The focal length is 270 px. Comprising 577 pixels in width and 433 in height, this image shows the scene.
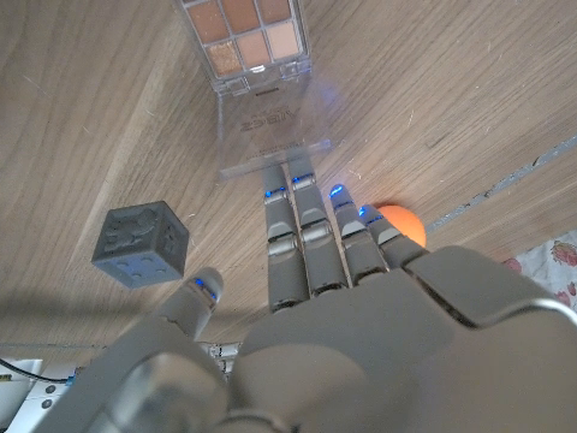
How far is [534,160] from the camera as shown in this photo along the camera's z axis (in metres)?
0.282

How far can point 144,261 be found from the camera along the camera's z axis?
261 mm

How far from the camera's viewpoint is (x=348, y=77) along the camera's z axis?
0.200 metres

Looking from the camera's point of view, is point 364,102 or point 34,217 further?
point 34,217

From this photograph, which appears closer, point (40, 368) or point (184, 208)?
point (184, 208)

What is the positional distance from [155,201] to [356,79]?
0.213 meters

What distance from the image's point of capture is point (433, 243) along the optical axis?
40.3cm

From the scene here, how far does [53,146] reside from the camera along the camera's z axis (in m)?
0.228

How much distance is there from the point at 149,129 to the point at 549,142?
0.391 metres

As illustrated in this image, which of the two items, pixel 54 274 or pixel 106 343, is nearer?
pixel 54 274

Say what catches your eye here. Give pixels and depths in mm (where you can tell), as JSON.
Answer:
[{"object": "orange", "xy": [399, 225]}, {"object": "dark grey cube", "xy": [138, 244], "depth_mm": 256}, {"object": "clear lid", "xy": [268, 130]}]

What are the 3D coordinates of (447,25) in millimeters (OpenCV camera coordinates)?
(110, -121, 176)

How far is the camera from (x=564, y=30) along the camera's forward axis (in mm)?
181

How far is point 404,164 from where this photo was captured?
271 mm

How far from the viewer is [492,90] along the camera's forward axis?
8.43 inches

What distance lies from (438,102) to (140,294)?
446 millimetres

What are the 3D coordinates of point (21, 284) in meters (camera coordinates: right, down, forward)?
(-0.323, 0.077, 0.369)

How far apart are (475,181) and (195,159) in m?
0.309
